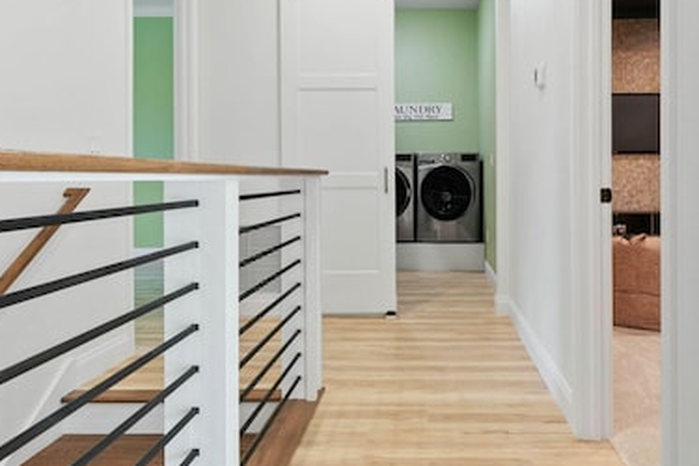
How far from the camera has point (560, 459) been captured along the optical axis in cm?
204

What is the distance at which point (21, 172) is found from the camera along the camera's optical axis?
78cm

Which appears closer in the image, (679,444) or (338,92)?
(679,444)

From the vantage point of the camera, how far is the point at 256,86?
13.7ft

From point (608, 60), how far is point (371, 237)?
2.38 meters

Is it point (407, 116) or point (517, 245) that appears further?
point (407, 116)

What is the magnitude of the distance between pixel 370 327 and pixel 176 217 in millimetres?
2593

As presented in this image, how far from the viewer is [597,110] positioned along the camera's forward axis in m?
2.05

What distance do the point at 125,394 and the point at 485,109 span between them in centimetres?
376

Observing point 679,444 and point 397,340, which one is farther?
point 397,340

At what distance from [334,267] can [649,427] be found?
2.45 meters

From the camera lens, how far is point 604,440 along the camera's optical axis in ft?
7.03

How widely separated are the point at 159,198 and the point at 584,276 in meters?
5.47

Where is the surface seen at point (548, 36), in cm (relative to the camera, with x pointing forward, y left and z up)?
(254, -93, 91)

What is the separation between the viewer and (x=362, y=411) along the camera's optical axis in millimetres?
2554

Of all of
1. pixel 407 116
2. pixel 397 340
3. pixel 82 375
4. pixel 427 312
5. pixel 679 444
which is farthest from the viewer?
pixel 407 116

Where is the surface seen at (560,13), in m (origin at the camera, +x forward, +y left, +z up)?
(2.30, -0.89, 0.93)

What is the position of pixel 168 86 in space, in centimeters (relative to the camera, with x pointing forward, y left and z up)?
(698, 208, 173)

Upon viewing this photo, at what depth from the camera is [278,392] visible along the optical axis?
106 inches

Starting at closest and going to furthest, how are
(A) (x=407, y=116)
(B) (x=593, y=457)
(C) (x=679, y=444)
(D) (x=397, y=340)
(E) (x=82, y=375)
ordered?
(C) (x=679, y=444), (B) (x=593, y=457), (E) (x=82, y=375), (D) (x=397, y=340), (A) (x=407, y=116)

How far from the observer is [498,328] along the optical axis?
146 inches

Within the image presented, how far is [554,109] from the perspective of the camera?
2.44 meters

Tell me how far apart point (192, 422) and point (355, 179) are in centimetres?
284
